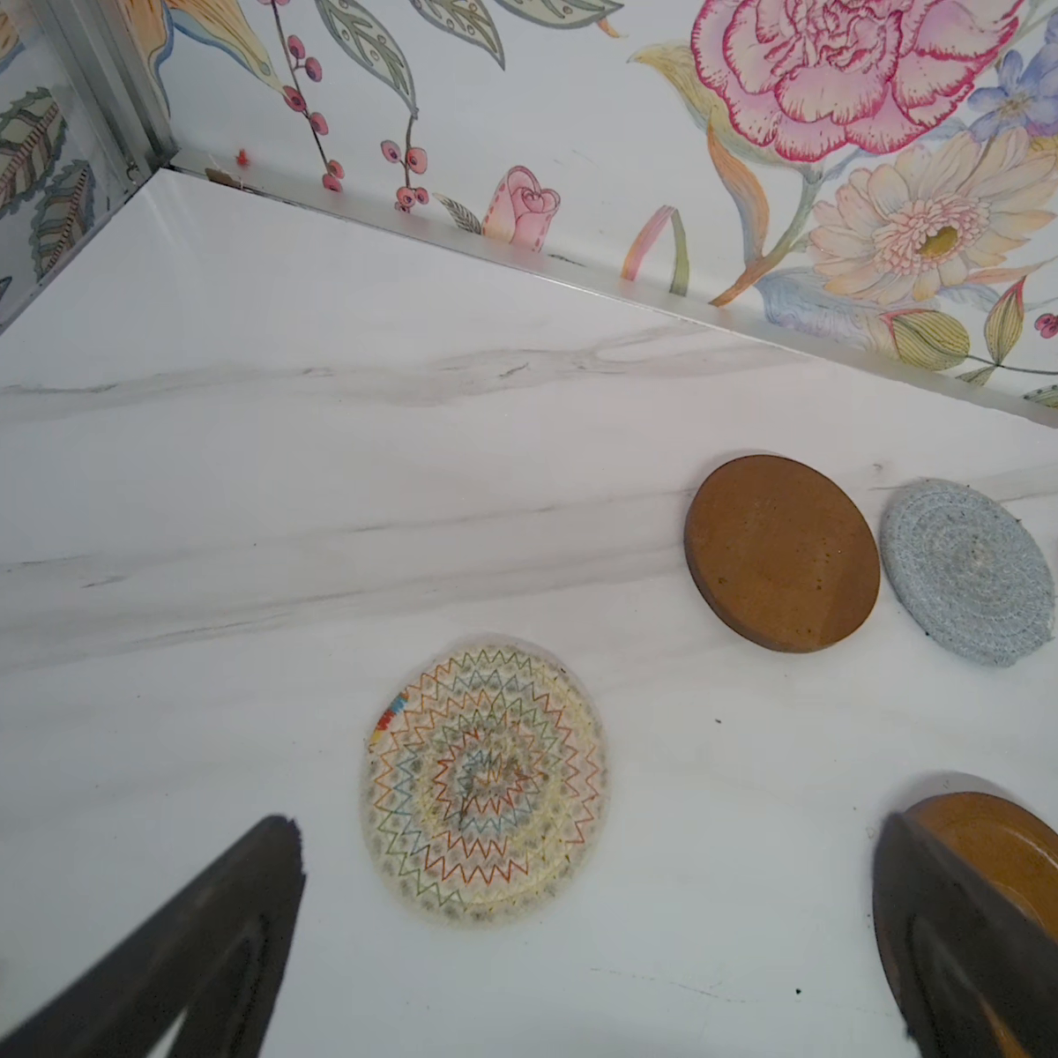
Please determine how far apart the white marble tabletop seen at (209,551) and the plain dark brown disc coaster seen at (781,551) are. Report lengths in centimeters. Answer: 28.6 centimeters
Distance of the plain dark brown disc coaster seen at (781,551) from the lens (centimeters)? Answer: 31.8 centimeters
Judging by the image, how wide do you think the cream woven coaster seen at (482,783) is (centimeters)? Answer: 10.3 centimeters
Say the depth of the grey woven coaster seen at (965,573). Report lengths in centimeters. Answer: 33.7 centimeters
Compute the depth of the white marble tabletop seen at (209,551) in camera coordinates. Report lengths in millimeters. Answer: 283 millimeters
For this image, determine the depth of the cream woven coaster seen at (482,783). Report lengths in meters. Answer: 0.251 meters
